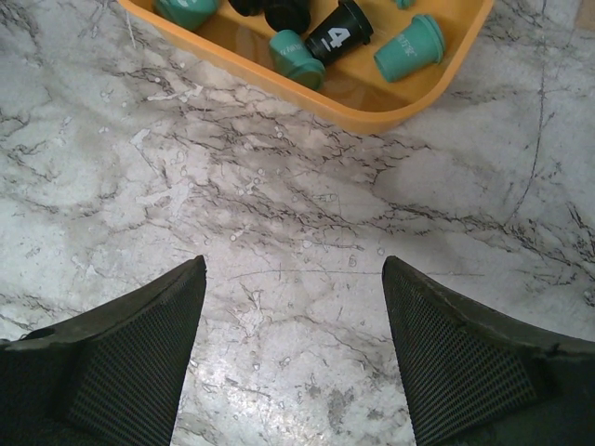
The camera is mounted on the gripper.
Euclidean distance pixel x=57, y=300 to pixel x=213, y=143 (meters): 0.179
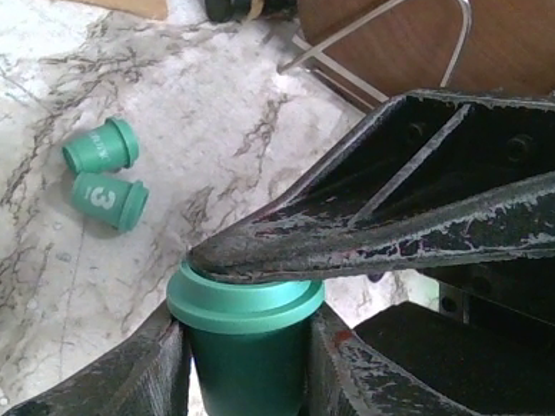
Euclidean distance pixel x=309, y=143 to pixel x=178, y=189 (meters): 0.144
